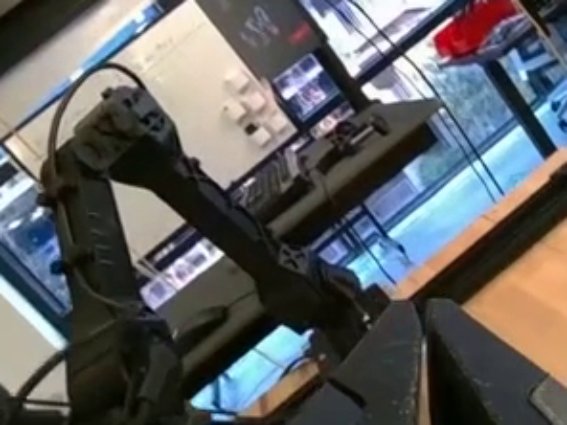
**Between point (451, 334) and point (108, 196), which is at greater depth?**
point (108, 196)

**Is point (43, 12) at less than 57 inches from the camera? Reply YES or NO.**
NO

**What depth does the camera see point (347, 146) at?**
around 43.3 inches

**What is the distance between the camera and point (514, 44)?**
around 90.0 inches

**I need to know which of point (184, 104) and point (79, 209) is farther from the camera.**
point (184, 104)

